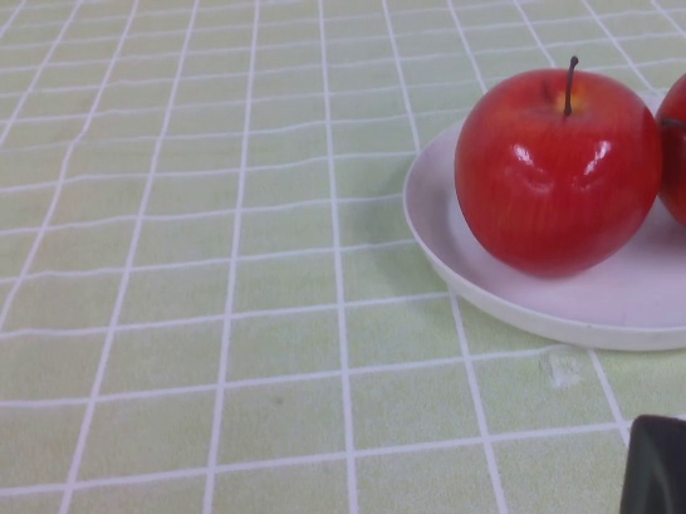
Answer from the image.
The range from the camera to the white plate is 12.0 inches.
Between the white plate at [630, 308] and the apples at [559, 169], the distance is 2.7 inches.
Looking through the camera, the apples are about 10.9 inches away.
